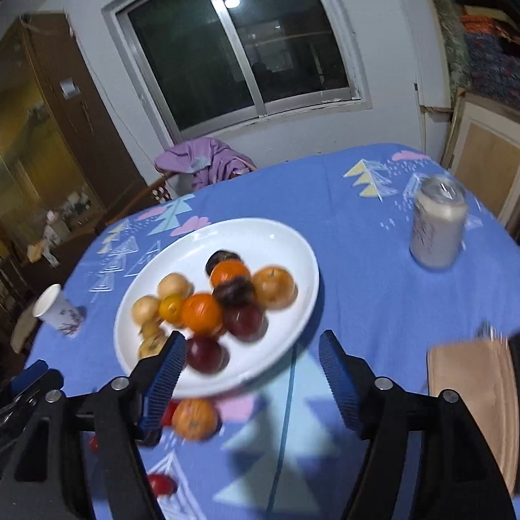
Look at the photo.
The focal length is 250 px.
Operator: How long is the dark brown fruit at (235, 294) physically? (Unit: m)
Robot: About 0.038 m.
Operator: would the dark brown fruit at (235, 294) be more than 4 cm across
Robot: No.
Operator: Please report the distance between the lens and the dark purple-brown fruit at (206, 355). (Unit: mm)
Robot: About 209 mm.
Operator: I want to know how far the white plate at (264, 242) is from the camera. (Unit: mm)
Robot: About 329 mm.
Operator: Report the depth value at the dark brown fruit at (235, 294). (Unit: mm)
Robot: About 223 mm.
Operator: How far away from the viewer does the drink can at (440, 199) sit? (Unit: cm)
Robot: About 18.0 cm.
